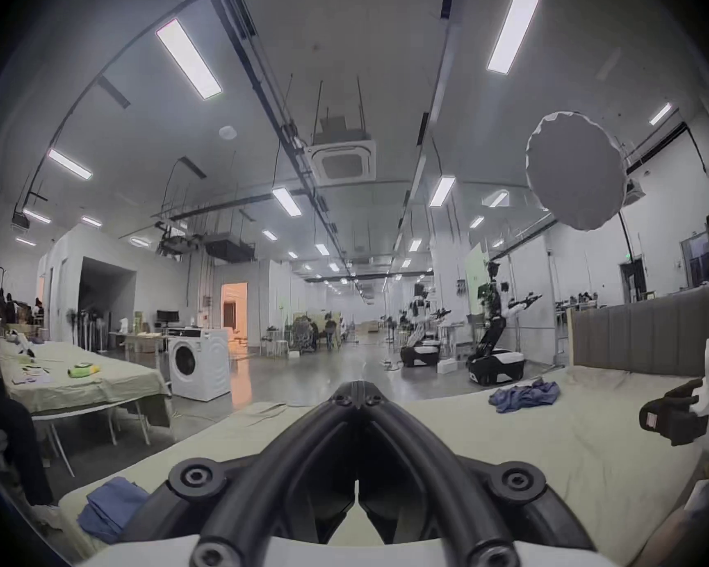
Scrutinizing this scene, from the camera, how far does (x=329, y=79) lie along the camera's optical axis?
11.121ft

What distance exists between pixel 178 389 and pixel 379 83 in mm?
6035

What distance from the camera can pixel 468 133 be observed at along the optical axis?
15.675 feet

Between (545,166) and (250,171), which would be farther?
(250,171)

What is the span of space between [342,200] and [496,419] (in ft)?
26.263

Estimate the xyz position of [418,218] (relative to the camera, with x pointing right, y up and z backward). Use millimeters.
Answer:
(2220, 2288, -7764)

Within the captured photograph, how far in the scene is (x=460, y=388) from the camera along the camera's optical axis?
2.516m

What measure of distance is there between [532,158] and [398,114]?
4.294 m

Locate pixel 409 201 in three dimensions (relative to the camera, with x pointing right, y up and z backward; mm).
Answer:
(1676, 2509, -6675)

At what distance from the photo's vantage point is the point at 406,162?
237.07 inches

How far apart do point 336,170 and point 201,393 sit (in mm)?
3710

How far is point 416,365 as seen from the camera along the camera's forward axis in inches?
161.49

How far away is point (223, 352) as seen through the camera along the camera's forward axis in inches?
101.40

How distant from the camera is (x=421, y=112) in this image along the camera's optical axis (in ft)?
13.835

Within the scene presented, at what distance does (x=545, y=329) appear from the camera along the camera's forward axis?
7.980ft

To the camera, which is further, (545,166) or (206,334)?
(206,334)

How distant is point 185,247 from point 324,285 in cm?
511.4

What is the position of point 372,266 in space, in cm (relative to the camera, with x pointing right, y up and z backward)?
(69.5, 64.9, -894.8)

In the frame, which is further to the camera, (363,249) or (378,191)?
(363,249)

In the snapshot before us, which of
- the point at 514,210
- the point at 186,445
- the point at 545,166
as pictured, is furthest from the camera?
the point at 514,210

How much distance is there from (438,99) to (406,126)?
2.015 metres

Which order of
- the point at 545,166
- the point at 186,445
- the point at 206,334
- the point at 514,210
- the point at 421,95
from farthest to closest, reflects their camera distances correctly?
the point at 514,210 → the point at 421,95 → the point at 206,334 → the point at 545,166 → the point at 186,445

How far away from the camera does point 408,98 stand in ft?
12.659
